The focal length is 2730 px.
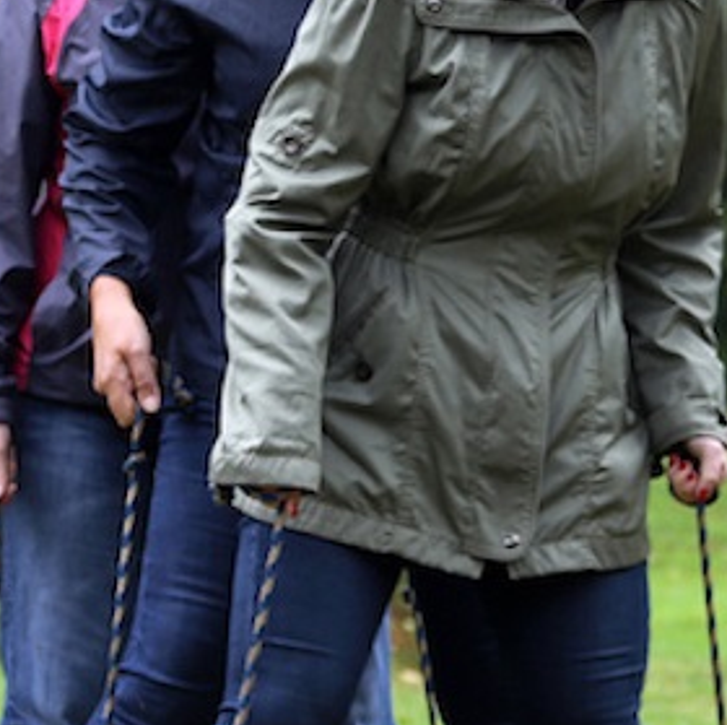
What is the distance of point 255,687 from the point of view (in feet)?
11.4

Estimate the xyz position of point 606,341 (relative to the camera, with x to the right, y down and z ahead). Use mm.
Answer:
(317, -27, 3597)

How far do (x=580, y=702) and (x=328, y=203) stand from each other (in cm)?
73

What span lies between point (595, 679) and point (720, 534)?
17494 mm

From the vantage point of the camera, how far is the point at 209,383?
378cm

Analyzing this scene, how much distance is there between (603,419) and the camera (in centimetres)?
358

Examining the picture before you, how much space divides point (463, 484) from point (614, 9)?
0.64m

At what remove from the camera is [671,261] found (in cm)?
376

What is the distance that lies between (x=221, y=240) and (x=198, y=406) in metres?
0.23

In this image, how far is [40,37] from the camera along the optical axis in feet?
12.9

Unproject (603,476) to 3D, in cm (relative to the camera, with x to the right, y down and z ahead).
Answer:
(31, 15, 357)

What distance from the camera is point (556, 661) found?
3557 mm

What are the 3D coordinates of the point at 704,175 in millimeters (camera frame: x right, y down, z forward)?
(462, -253, 3741)

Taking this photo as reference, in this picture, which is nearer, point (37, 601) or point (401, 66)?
point (401, 66)

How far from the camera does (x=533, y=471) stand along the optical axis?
3496mm

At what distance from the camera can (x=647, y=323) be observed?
3.72 m

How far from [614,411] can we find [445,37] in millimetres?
547

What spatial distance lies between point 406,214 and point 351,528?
1.34ft

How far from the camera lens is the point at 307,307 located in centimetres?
341
